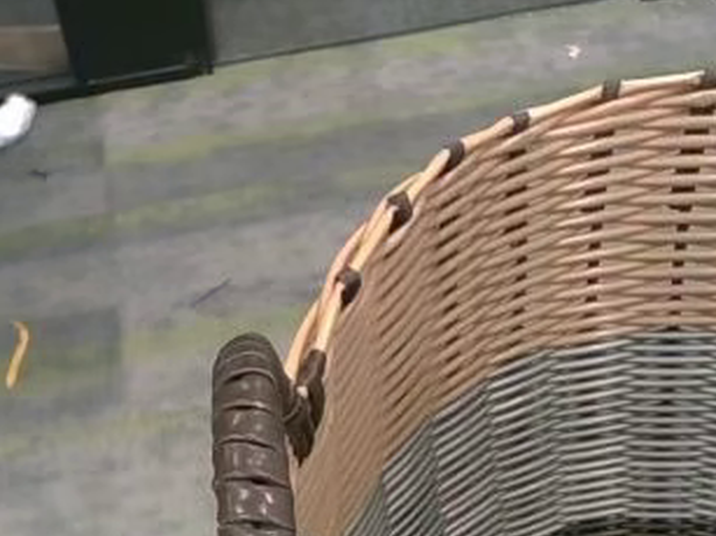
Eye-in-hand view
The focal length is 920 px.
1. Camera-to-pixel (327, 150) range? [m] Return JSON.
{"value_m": 1.69}
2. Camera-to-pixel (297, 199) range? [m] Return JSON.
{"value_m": 1.60}
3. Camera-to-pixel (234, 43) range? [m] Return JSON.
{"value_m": 1.90}
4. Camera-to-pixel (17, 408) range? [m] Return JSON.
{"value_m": 1.29}
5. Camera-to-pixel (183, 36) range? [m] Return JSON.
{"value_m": 1.78}
